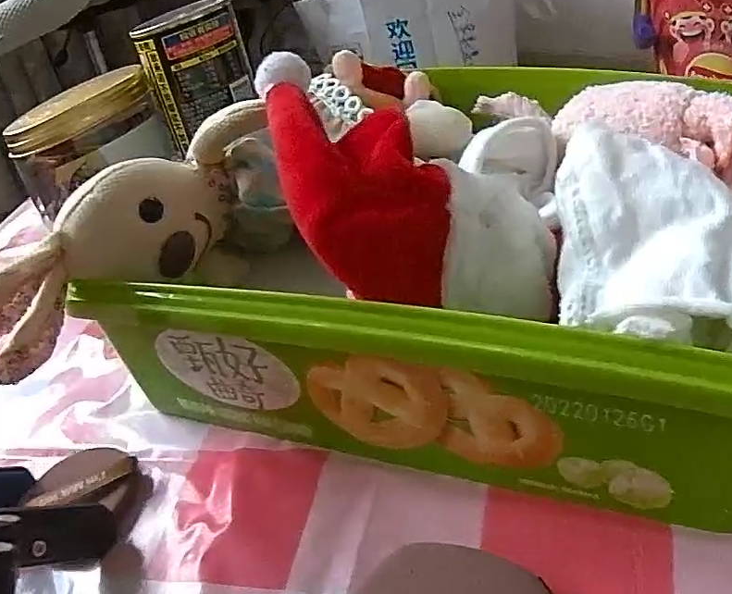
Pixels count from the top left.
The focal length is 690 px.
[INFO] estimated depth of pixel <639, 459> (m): 0.163
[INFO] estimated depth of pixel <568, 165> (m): 0.187
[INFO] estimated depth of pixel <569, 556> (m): 0.172
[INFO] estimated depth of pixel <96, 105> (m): 0.316
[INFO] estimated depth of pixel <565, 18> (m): 1.240
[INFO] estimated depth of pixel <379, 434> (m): 0.207
